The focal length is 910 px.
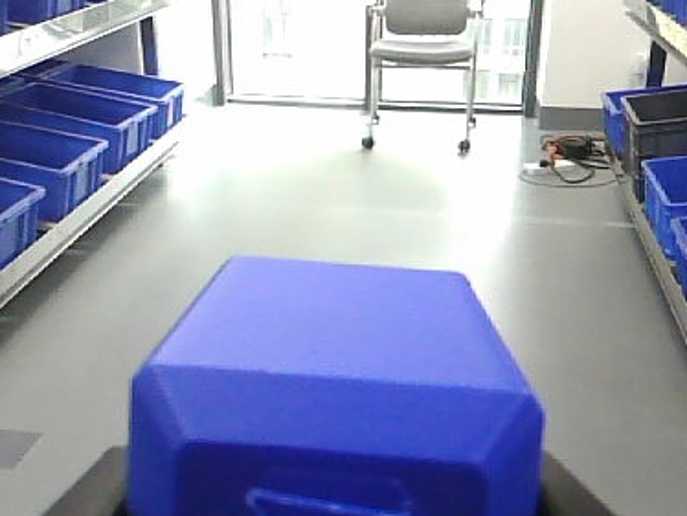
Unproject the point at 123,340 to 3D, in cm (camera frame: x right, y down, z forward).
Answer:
(-57.8, 21.8, 237.1)

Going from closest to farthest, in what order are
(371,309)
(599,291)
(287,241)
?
1. (371,309)
2. (599,291)
3. (287,241)

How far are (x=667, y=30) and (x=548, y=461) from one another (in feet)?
8.53

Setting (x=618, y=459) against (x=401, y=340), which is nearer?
(x=401, y=340)

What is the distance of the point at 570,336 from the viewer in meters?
2.40

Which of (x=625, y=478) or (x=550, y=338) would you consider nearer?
(x=625, y=478)

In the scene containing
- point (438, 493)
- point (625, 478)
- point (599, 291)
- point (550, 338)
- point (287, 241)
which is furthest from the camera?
point (287, 241)

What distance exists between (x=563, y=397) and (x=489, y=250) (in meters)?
0.95

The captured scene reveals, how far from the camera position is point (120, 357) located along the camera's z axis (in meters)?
2.29

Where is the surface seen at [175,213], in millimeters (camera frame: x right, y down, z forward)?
(-617, -161, 3320)

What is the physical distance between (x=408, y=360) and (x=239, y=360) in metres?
0.02

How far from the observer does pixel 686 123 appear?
8.855 ft

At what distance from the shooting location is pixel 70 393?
211.1 centimetres

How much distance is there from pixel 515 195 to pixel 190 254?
132.9 centimetres

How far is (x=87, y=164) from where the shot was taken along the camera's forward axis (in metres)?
2.69

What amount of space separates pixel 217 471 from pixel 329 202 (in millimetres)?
3375

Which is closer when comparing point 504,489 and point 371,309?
point 504,489

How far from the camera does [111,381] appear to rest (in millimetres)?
2168

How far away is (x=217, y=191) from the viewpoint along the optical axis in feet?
11.67

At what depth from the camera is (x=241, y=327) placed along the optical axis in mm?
109

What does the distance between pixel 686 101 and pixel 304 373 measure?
3.09 meters

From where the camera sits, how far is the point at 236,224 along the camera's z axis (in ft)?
10.52

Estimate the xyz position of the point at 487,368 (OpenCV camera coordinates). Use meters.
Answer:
(0.016, 0.012, 0.100)
